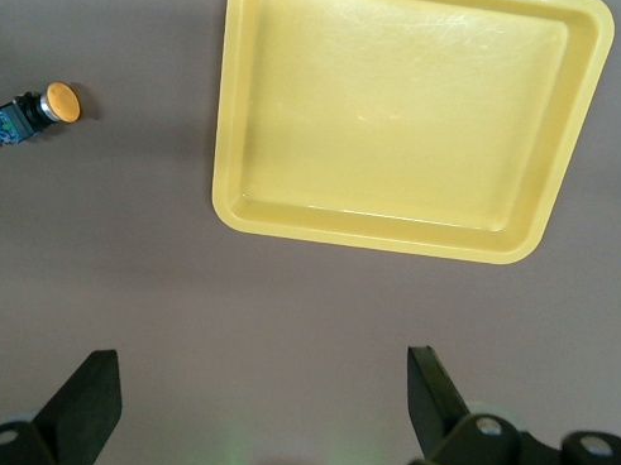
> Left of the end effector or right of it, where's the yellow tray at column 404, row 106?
Right
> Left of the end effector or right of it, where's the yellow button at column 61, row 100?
Left
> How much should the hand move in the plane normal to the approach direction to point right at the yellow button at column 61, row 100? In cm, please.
Left by 20 cm, up by 10 cm
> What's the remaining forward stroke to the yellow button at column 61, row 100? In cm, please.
About 30 cm
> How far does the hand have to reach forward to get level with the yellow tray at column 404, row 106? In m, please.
About 0.32 m
